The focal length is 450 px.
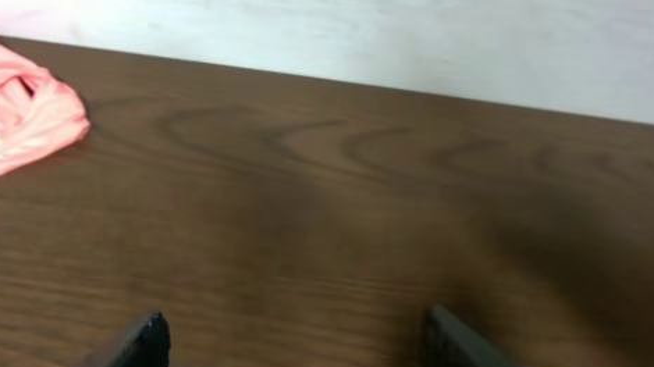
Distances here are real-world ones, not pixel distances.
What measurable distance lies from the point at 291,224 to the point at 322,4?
231 mm

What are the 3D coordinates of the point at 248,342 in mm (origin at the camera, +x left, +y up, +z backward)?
(65, -130, -367)

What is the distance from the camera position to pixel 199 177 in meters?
0.438

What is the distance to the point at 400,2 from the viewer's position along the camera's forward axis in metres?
0.474

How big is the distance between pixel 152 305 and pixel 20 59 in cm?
28.8

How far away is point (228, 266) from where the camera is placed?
0.397 meters

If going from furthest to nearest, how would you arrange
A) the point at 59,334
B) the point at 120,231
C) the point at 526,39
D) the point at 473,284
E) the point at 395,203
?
1. the point at 526,39
2. the point at 395,203
3. the point at 473,284
4. the point at 120,231
5. the point at 59,334

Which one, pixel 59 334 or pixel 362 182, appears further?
pixel 362 182

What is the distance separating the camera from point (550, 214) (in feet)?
1.729

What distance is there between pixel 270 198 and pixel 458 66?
11.22 inches

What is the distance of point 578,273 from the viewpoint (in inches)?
19.34

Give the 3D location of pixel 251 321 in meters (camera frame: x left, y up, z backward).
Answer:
(0.064, -0.116, -0.376)

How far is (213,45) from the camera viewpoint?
50.3 centimetres

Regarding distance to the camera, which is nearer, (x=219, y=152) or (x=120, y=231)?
(x=120, y=231)

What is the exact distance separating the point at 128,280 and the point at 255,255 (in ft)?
0.363

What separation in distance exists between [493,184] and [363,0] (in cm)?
25.0

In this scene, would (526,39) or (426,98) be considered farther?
(426,98)

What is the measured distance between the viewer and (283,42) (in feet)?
1.662

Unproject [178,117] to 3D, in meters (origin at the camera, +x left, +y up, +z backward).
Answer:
(0.159, 0.071, -0.471)

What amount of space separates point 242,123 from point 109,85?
0.497 feet

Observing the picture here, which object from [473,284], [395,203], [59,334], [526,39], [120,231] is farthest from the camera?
[526,39]

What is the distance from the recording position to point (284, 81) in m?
0.539

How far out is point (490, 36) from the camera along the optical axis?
51.9 cm
